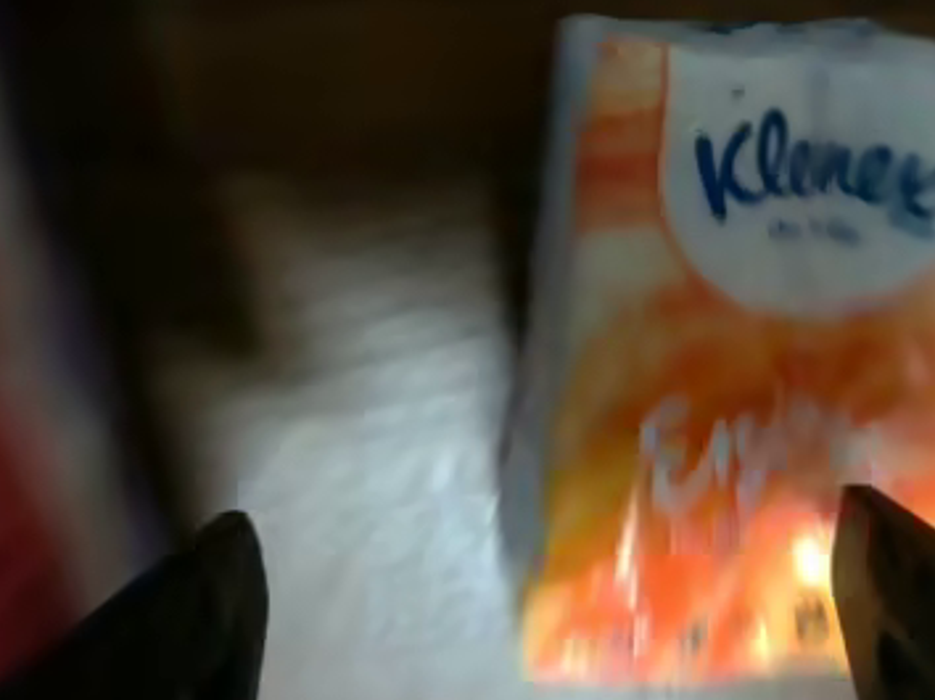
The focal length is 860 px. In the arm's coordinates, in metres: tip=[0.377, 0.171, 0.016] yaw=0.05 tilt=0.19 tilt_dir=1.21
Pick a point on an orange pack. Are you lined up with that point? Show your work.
Orange pack: at (801, 180)
Spot straight below the gripper: (521, 554)
Gap right in the image ≈ 0.028 m
Gap up in the image ≈ 0.044 m
Image right, in the arm's axes = (cos(yaw), sin(yaw)) = (cos(0.05), sin(0.05)) = (0.999, 0.050)
Image up, in the arm's axes = (-sin(yaw), cos(yaw)) = (-0.050, 0.999)
Move = gap right * image right + gap up * image up = 0.028 * (0.999, 0.050) + 0.044 * (-0.050, 0.999) = (0.026, 0.045) m
Goal = tip + move = (0.377, 0.171) + (0.026, 0.045) = (0.403, 0.216) m
Length of the move = sqrt(0.026^2 + 0.045^2) = 0.052 m
Lined up (within 0.02 m)? 0.052 >= 0.02, so no
